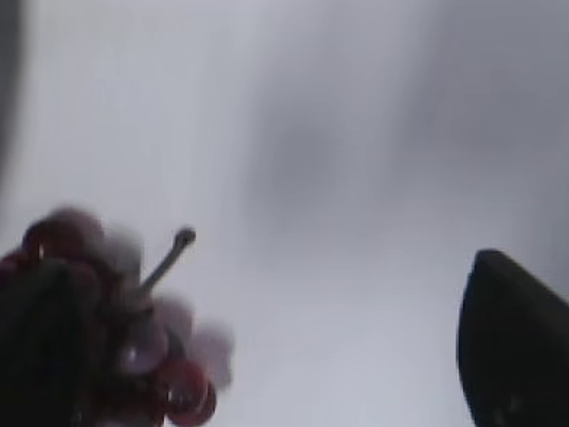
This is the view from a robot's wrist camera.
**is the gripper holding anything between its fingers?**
no, the gap between the fingers looks open and nothing seems to be clamped in it.

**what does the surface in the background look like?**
it's a plain, pale whitish-grey surface with soft blurry shadows.

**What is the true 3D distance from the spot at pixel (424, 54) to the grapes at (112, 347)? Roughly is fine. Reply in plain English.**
Just about 127 mm.

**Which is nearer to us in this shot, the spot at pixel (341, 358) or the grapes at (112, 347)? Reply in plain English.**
the grapes at (112, 347)

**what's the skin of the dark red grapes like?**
smooth and shiny with small highlights

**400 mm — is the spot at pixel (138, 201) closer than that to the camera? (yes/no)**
Yes.

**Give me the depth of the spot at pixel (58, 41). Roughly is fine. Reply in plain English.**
198 mm.

